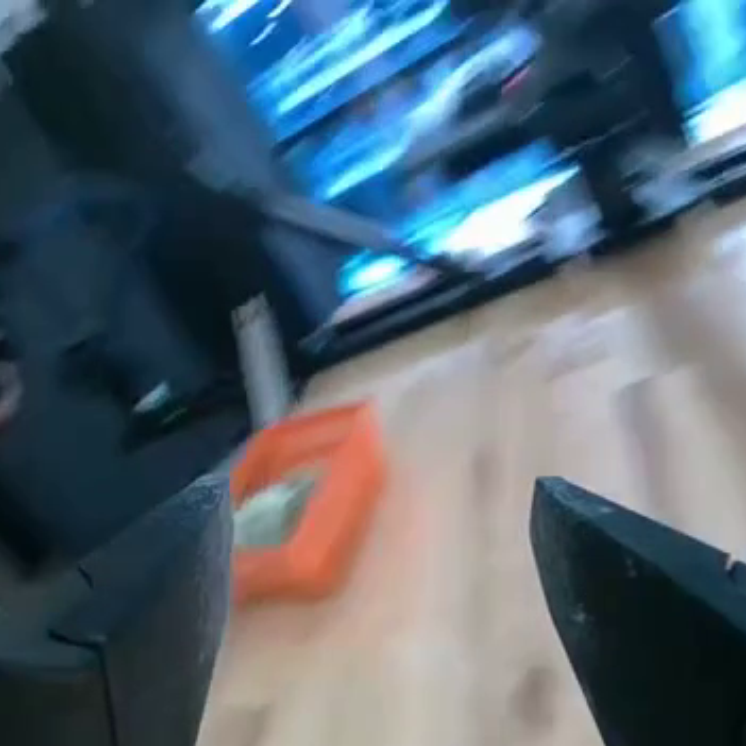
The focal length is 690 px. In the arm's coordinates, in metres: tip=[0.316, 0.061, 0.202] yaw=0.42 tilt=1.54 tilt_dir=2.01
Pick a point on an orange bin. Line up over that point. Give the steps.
Orange bin: at (345, 496)
Where the gripper would land: below the picture
Gap right in the picture ≈ -0.099 m
Gap up in the picture ≈ 0.327 m
Picture right, in the arm's axes = (cos(yaw), sin(yaw)) = (cos(0.42), sin(0.42)) = (0.913, 0.408)
Picture up, in the arm's axes = (-sin(yaw), cos(yaw)) = (-0.408, 0.913)
Move = gap right * picture right + gap up * picture up = -0.099 * (0.913, 0.408) + 0.327 * (-0.408, 0.913) = (-0.224, 0.258) m
New position = tip + move = (0.316, 0.061) + (-0.224, 0.258) = (0.092, 0.319) m
Distance to move = sqrt((-0.224)^2 + 0.258^2) = 0.342 m
Lined up to begin with (within 0.02 m)? 0.342 >= 0.02, so no
